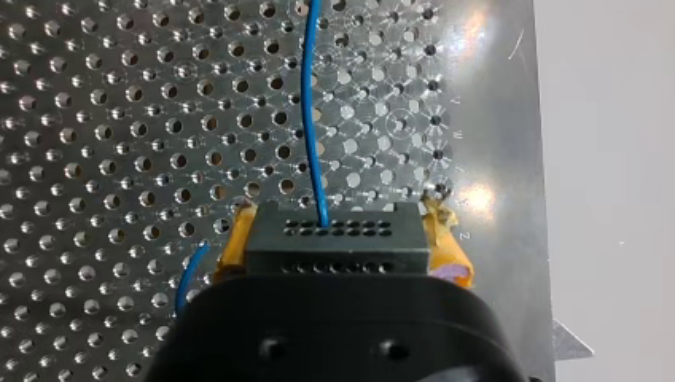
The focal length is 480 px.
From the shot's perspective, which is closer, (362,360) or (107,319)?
(362,360)

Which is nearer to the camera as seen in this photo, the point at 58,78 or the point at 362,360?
the point at 362,360

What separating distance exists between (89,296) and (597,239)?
1.038 feet

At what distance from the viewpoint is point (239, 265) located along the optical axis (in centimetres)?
10.8

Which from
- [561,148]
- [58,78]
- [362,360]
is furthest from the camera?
[561,148]

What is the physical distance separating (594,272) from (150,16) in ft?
1.026

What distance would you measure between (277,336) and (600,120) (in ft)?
0.982

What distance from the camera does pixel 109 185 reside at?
27.9 centimetres

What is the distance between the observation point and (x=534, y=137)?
301mm

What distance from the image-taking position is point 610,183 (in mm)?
308

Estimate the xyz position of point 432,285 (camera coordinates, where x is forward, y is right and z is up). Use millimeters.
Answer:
(86, 17, -15)

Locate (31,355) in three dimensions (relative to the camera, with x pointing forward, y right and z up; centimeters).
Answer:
(28.8, -18.5, -9.1)

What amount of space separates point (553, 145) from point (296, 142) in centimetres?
16.2

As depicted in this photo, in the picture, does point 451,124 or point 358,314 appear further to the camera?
point 451,124

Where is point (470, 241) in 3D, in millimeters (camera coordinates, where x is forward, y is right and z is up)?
(302, 83, -23)

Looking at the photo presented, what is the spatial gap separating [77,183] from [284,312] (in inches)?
9.69

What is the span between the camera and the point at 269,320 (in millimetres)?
78

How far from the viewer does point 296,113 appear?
0.282m

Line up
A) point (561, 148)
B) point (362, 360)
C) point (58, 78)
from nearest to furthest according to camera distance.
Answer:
point (362, 360) → point (58, 78) → point (561, 148)

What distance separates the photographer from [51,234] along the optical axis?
280 mm

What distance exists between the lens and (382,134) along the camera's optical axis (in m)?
0.293

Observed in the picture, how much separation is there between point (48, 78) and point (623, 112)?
0.348 m

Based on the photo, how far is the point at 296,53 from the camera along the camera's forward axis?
0.910ft
